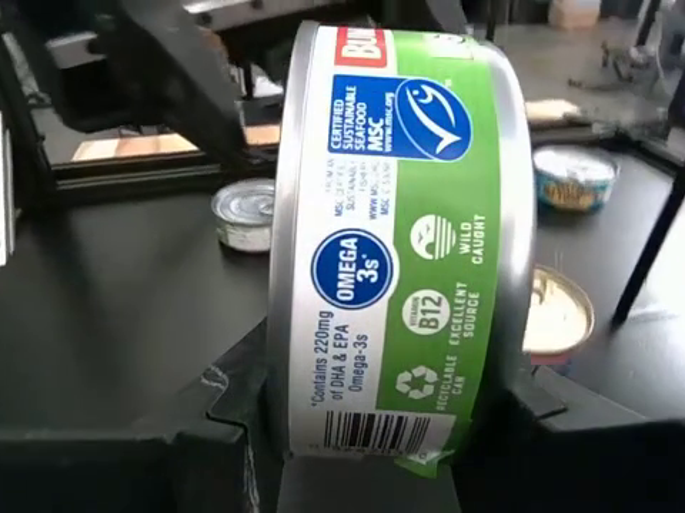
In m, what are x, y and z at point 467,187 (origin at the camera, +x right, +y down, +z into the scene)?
(0.016, -0.009, 0.061)

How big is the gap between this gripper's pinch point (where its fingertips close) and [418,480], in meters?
0.18

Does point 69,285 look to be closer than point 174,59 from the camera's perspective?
No

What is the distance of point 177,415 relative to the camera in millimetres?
60

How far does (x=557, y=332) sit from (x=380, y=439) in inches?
9.76

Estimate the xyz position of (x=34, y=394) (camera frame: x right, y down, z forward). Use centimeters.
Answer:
(-20.1, 9.0, 29.3)

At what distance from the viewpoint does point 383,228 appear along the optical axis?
0.06 metres

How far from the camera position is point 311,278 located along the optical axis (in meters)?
0.06

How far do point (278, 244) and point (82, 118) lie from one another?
15.2 centimetres

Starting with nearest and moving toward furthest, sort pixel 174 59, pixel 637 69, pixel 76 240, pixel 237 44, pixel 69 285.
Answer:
pixel 174 59 → pixel 237 44 → pixel 69 285 → pixel 76 240 → pixel 637 69

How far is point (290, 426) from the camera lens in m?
0.07

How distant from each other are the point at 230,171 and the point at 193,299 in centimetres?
21.8

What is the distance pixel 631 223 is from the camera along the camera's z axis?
468 mm

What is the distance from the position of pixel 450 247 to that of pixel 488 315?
0.01 metres

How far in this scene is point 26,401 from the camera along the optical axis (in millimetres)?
289

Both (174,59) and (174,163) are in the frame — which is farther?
(174,163)

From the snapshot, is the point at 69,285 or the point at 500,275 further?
the point at 69,285

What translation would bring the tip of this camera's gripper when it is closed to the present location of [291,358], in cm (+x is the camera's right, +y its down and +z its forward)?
(-1.3, -0.4, -4.6)

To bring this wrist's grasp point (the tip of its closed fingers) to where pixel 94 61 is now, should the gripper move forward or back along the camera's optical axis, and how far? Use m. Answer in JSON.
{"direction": "forward", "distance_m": 0.056}

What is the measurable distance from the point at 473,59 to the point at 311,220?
0.04 meters

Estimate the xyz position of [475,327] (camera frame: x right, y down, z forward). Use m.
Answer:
(0.018, 0.009, 0.062)

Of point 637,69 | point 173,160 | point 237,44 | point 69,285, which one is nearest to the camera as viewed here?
point 237,44

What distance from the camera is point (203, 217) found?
480mm

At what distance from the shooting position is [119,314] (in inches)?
14.05

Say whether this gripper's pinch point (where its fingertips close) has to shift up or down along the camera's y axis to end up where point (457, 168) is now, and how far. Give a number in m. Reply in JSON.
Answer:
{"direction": "up", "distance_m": 0.029}

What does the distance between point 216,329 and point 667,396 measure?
11.95 inches

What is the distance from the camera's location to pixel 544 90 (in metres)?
3.44
